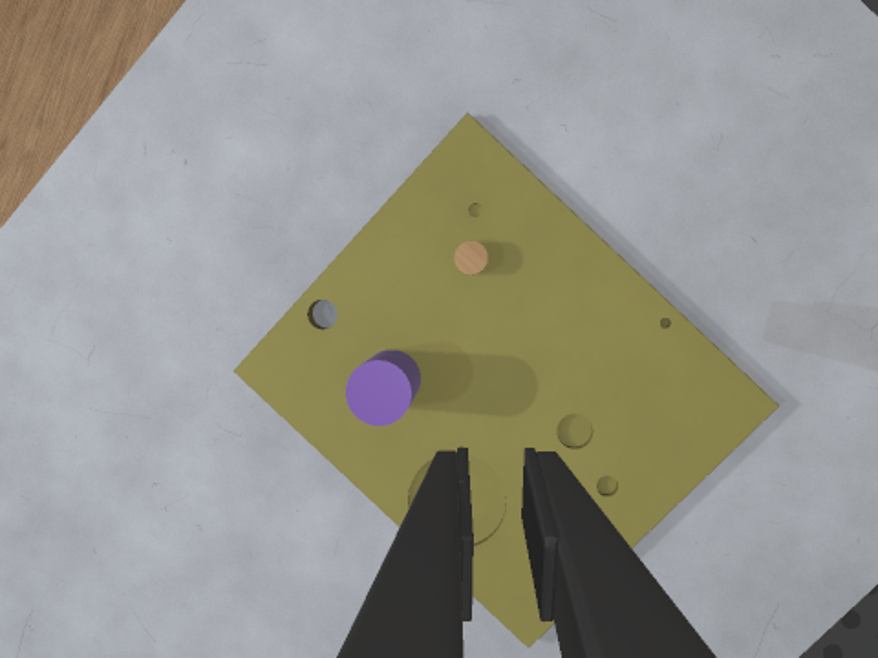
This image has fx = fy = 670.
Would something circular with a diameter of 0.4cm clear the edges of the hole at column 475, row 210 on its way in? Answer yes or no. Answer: Yes
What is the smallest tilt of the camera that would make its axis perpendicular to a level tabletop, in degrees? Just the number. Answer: 6
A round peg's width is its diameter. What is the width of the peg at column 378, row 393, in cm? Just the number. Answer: 2.8
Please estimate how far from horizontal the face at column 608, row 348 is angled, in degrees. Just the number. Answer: 0
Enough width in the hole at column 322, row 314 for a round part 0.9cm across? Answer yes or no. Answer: Yes
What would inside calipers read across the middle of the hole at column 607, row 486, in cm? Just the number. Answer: 1.0
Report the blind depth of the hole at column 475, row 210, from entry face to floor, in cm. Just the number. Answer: 0.3
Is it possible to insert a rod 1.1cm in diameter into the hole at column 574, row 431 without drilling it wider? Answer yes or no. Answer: Yes
